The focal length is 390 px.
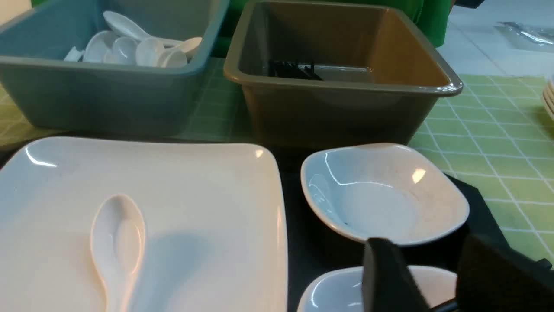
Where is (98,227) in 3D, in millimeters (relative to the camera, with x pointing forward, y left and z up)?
(298, 141, -49)

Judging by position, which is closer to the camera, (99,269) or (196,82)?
(99,269)

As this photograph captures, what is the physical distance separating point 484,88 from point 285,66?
27.1cm

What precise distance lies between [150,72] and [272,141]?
0.134 meters

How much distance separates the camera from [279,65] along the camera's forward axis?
1.821 feet

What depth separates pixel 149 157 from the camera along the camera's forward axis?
0.371 meters

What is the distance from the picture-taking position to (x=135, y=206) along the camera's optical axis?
1.005 feet

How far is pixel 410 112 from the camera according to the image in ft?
1.172

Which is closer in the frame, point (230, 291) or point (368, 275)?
point (368, 275)

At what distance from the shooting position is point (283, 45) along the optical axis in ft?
1.801

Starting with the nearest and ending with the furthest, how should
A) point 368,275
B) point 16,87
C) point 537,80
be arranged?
point 368,275
point 16,87
point 537,80

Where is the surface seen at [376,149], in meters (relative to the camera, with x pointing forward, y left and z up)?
(0.361, -0.084, 0.013)

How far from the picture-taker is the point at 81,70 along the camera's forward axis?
13.47 inches

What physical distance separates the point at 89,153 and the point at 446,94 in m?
0.326

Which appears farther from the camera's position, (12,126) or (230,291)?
(12,126)

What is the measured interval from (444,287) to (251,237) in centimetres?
14.2

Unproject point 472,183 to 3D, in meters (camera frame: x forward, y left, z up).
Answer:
(0.370, -0.176, -0.019)

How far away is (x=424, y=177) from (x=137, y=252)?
0.243m

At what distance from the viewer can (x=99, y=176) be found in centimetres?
35.3

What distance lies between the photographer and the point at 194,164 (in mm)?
368

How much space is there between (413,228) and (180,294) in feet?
0.610

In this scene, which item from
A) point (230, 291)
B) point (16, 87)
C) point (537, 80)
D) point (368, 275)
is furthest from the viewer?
point (537, 80)

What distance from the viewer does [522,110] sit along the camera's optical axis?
48.0cm
